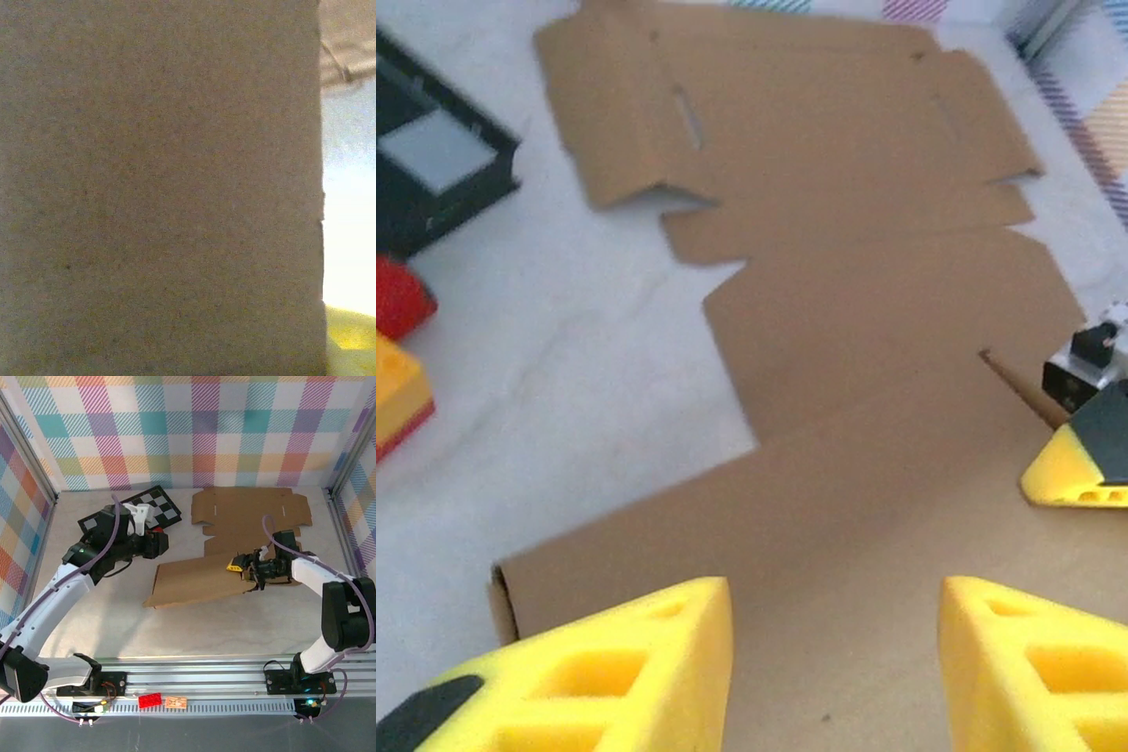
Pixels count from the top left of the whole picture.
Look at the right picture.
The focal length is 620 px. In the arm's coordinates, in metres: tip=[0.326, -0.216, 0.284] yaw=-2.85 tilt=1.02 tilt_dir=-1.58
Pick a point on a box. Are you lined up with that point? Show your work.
Box: pixel (856, 455)
Spot straight below the gripper: (606, 680)
Gap right in the image: about 0.094 m
Gap up in the image: about 0.100 m
Image right, in the arm's axes = (cos(yaw), sin(yaw)) = (cos(-2.85), sin(-2.85)) = (-0.958, -0.287)
Image up, in the arm's axes = (-sin(yaw), cos(yaw)) = (0.287, -0.958)
Move = gap right * image right + gap up * image up = 0.094 * (-0.958, -0.287) + 0.100 * (0.287, -0.958) = (-0.061, -0.123) m
Target = tip + move = (0.326, -0.216) + (-0.061, -0.123) = (0.265, -0.339) m
Length of the move = sqrt((-0.061)^2 + (-0.123)^2) = 0.137 m
Lined up (within 0.02 m)? 0.137 >= 0.02, so no
